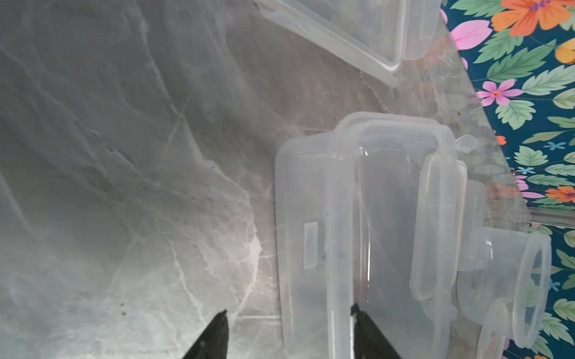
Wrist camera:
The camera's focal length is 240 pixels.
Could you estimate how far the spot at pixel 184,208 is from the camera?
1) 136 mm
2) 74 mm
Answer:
1
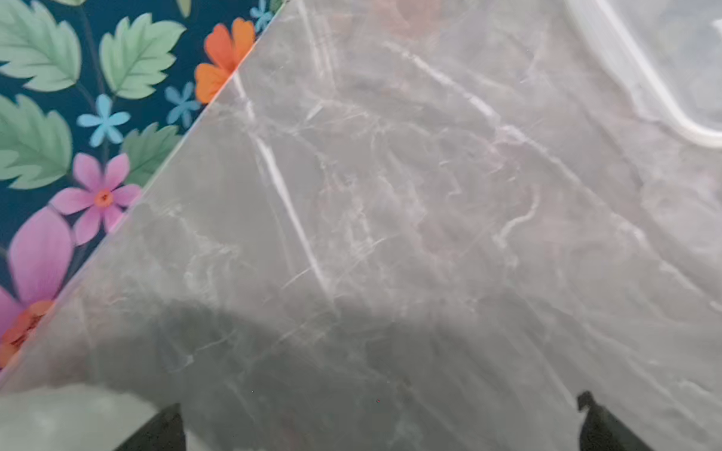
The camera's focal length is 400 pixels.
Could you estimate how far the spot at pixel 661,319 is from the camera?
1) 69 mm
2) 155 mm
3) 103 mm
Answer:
2
